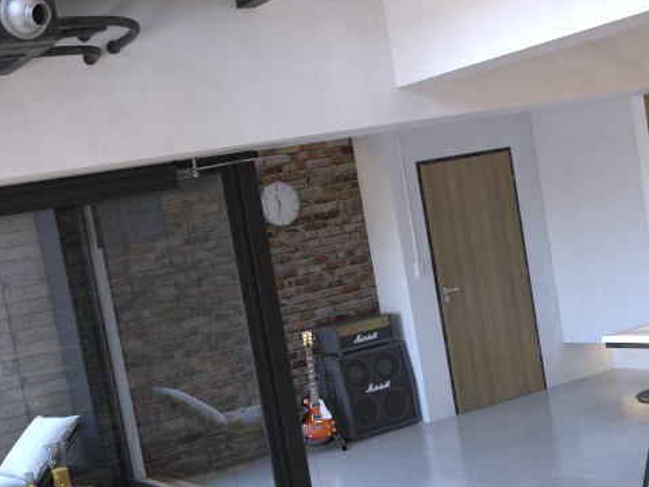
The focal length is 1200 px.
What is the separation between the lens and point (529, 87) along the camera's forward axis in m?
6.44

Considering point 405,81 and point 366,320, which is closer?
point 405,81

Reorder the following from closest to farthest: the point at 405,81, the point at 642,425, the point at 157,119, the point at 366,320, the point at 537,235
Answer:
the point at 157,119 < the point at 405,81 < the point at 642,425 < the point at 366,320 < the point at 537,235

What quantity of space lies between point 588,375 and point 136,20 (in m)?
6.63

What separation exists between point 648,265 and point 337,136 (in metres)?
4.18

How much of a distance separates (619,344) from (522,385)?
11.9ft

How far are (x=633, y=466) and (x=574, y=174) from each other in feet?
11.2

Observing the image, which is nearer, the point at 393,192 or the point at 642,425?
the point at 642,425

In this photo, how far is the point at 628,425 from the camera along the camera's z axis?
849cm

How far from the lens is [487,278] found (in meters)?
10.2

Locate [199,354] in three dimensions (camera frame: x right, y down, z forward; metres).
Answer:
(-0.64, 0.57, 6.09)

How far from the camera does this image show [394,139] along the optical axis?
9.79m

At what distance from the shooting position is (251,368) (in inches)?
242

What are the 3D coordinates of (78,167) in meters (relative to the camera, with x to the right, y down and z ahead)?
(-1.05, -0.32, 5.15)

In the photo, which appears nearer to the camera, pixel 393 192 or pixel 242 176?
pixel 242 176

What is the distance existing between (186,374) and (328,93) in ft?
5.18

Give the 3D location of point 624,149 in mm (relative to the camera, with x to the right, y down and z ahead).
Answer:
(2379, -742, 9653)

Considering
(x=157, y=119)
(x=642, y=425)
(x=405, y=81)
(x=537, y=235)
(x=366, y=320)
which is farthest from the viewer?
(x=537, y=235)

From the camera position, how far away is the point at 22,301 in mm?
5877

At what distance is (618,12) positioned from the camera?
4.71 metres

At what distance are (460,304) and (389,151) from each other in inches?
55.7

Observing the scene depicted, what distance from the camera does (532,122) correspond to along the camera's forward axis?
10.5 meters

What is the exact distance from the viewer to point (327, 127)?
579 cm
